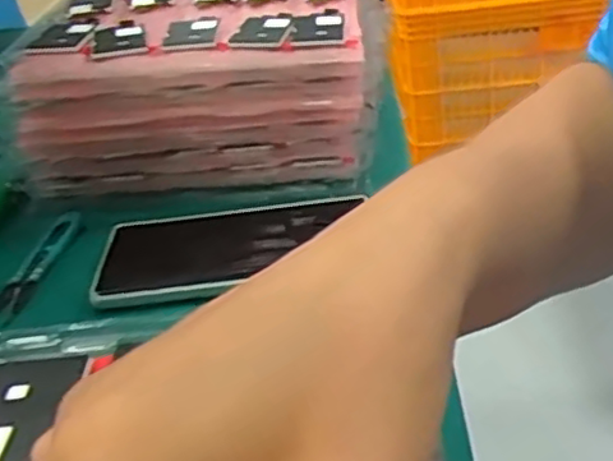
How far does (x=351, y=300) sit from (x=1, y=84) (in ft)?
1.34

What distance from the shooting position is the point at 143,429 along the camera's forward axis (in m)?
0.14

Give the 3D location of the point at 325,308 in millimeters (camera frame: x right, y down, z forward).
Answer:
(4, 15, 152)

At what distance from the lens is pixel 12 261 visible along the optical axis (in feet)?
1.60

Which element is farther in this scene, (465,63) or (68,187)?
(465,63)

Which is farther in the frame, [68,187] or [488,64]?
[488,64]

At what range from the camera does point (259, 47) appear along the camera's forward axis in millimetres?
490

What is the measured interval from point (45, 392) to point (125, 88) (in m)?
0.28

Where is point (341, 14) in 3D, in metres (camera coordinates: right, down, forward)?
(0.025, -0.151, 0.521)

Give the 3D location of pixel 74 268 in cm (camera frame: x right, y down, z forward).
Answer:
(-14.1, 2.3, 47.9)

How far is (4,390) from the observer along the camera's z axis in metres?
0.25

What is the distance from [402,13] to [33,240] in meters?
0.98

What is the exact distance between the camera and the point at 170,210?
505mm

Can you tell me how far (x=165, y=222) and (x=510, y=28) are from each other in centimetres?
102.5

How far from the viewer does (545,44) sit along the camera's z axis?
1.37 m

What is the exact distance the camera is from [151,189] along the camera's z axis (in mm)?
536

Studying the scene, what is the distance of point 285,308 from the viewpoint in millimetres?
151

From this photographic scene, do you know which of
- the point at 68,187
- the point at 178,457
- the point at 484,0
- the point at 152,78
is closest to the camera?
the point at 178,457

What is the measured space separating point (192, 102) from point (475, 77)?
98.9 cm

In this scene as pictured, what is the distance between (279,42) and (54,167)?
0.18 m

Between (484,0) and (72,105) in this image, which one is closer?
(72,105)

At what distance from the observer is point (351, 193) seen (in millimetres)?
506

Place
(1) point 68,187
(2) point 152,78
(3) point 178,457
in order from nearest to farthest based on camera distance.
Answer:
(3) point 178,457 → (2) point 152,78 → (1) point 68,187
